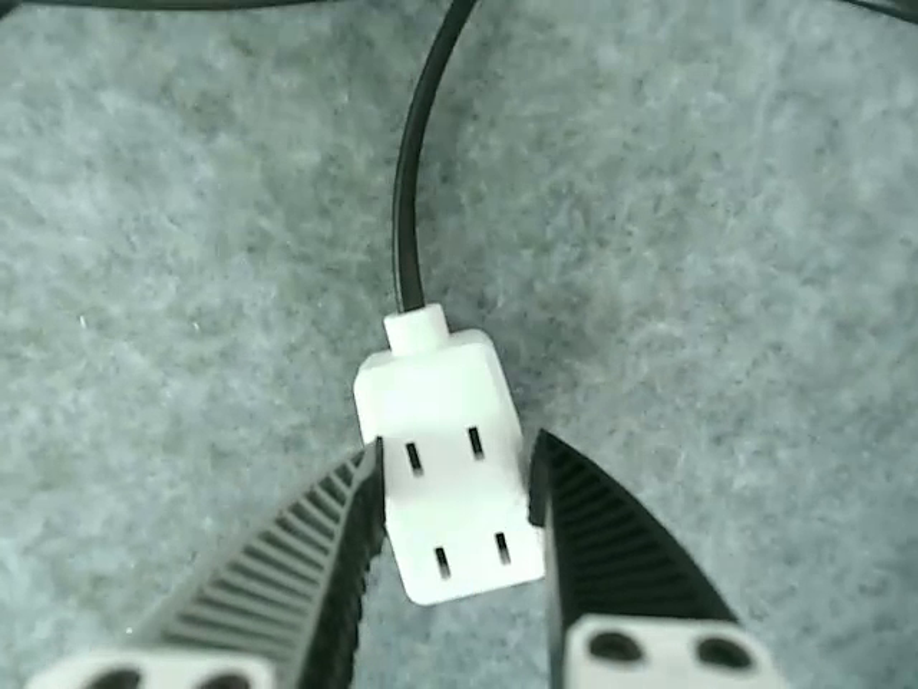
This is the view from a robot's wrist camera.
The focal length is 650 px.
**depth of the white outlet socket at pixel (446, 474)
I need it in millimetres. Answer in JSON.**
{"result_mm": 117}

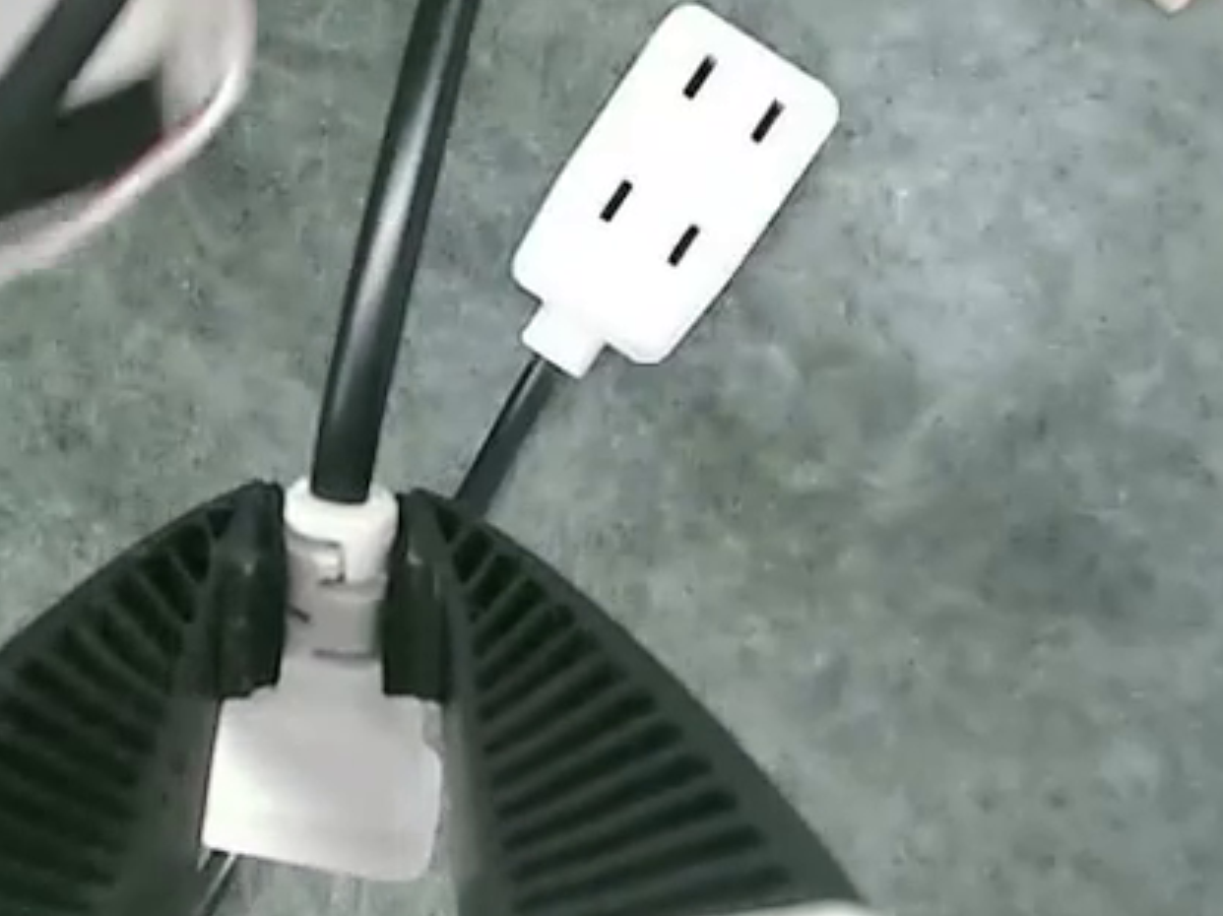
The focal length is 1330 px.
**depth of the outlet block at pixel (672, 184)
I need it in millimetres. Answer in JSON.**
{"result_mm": 199}

